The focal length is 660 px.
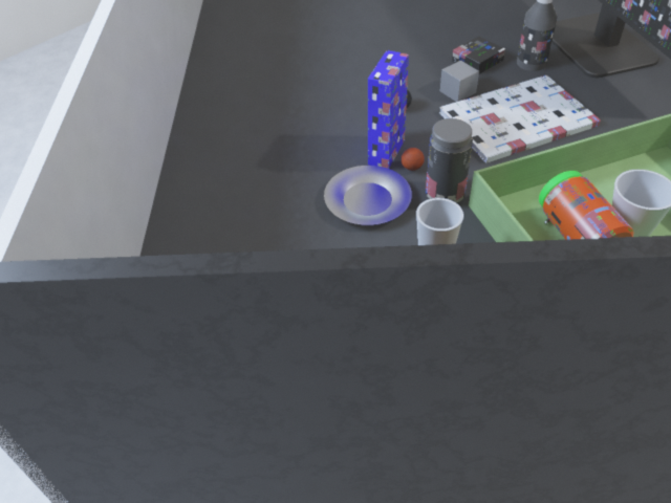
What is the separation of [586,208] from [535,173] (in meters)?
0.15

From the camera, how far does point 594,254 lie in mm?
460

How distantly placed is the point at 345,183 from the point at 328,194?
0.04 m

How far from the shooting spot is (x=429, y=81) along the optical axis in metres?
1.35

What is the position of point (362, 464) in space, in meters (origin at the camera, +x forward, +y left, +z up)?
(0.695, -0.028, -0.226)

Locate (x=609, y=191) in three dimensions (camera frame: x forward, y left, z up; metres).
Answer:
(1.101, -0.461, 0.101)

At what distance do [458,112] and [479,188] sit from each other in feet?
0.88

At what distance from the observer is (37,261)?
1.563 ft

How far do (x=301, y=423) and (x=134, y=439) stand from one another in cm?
16.6

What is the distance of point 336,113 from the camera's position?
1283mm

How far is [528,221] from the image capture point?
106.1cm

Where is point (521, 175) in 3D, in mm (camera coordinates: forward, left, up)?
(1083, -307, 126)

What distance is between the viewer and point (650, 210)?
3.126ft

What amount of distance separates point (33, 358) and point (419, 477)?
0.42 metres

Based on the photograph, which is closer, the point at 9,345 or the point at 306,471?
the point at 9,345

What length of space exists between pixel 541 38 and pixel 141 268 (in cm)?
108.8

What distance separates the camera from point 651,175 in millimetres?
1007

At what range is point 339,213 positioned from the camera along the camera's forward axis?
1075mm

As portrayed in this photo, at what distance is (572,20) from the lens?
1.47m
